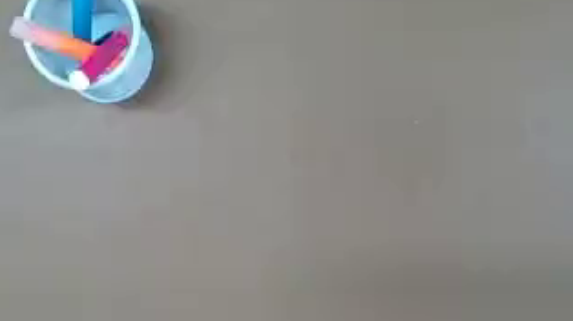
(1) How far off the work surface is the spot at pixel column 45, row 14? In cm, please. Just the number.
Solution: 7.6
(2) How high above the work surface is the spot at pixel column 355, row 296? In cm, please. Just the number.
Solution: 0.0
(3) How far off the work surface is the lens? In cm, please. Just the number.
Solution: 64.2
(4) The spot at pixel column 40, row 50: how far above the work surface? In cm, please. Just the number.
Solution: 9.0
